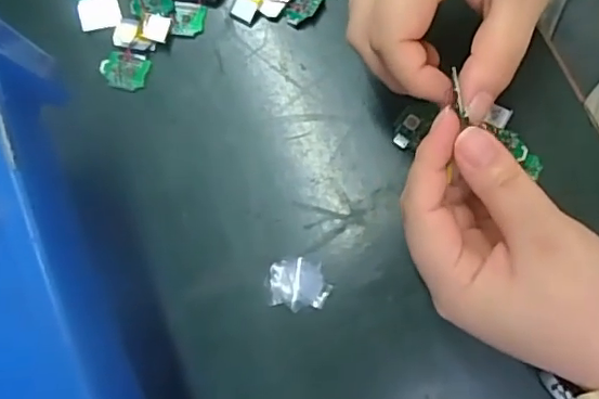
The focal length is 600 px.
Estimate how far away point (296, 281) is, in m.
0.310
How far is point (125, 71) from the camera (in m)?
0.333
